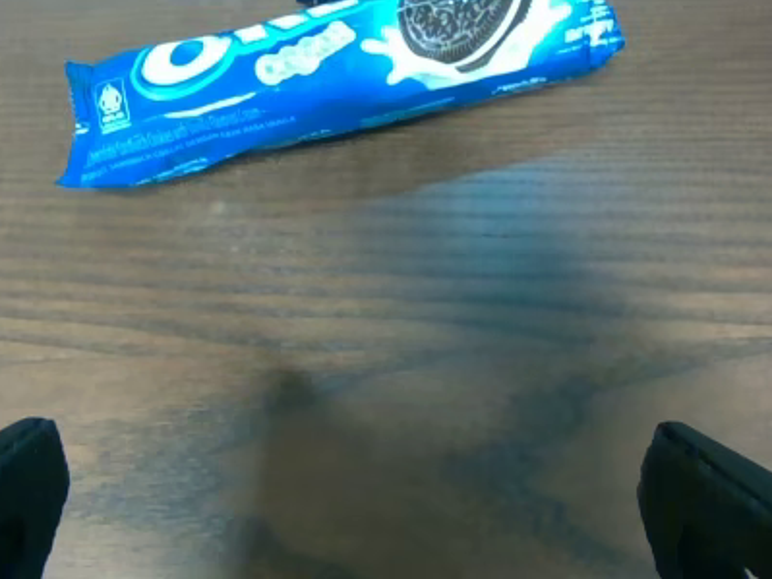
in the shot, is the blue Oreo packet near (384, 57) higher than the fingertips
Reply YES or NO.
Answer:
YES
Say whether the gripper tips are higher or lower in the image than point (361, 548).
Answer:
higher
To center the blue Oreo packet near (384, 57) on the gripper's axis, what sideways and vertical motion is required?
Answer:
right 1.2 cm, then up 3.5 cm
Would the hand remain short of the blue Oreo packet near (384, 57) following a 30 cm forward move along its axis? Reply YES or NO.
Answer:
NO
